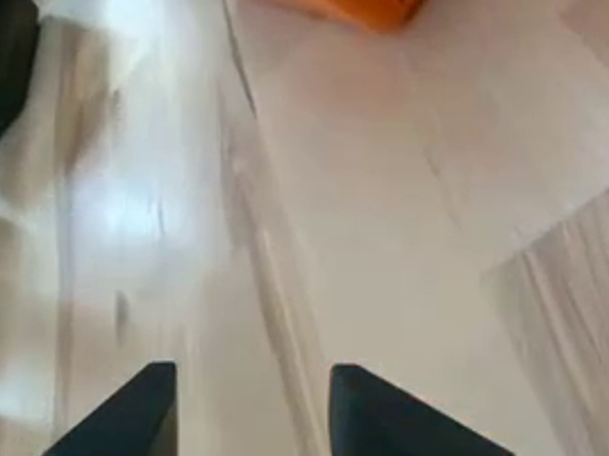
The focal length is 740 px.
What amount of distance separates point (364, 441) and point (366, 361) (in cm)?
10.0

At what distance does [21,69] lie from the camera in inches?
21.12

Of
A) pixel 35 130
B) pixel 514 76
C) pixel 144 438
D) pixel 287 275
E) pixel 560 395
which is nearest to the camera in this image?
pixel 144 438

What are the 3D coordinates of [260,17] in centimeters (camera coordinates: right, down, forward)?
(-1.9, -8.4, 29.9)

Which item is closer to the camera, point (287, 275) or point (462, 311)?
point (462, 311)

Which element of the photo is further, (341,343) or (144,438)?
(341,343)

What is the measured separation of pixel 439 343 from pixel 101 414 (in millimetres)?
112

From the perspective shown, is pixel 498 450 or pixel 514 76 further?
pixel 514 76

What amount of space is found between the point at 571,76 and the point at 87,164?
0.260m

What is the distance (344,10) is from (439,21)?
1.11 inches

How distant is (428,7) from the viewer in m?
0.227

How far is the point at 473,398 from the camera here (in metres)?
0.168

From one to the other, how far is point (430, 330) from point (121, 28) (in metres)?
0.311

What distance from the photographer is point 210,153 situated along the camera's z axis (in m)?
0.284

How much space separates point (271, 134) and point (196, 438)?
0.107 meters

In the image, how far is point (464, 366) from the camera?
0.173 metres

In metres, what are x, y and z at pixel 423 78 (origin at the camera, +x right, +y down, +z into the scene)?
(0.032, -0.042, 0.216)

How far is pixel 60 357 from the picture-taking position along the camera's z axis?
1.014 ft

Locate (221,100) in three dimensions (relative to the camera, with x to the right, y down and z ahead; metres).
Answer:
(-0.034, -0.050, 0.294)

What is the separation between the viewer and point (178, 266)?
26.9 cm

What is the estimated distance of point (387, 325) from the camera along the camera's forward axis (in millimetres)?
192

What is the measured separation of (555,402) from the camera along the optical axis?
0.156 metres

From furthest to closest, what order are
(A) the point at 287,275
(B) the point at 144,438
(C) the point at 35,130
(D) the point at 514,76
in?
(C) the point at 35,130, (A) the point at 287,275, (D) the point at 514,76, (B) the point at 144,438
